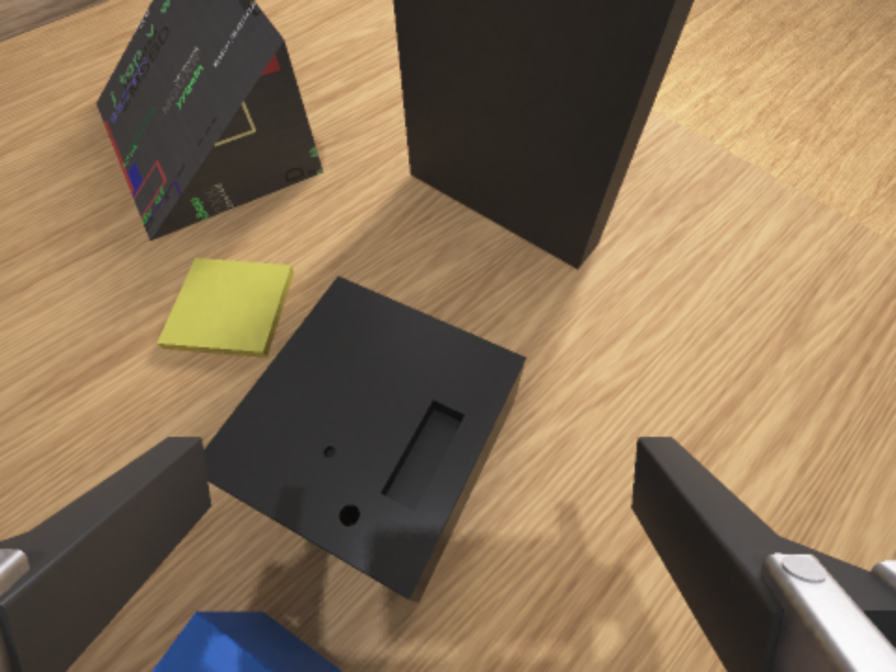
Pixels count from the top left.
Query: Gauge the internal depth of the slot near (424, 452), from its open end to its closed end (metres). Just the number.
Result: 0.01
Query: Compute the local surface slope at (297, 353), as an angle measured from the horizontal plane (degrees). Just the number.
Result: 0
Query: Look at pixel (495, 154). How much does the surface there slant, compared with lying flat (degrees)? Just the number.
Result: 90
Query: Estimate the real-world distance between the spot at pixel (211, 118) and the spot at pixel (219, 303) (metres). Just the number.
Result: 0.11
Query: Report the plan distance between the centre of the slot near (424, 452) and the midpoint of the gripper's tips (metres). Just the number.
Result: 0.03
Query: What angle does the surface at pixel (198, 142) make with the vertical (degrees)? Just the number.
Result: 53
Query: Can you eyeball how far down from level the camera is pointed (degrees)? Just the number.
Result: 60
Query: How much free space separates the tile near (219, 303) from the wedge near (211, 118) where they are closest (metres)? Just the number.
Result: 0.03
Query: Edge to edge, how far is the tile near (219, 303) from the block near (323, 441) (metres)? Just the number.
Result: 0.04
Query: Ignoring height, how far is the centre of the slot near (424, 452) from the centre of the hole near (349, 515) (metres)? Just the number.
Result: 0.03
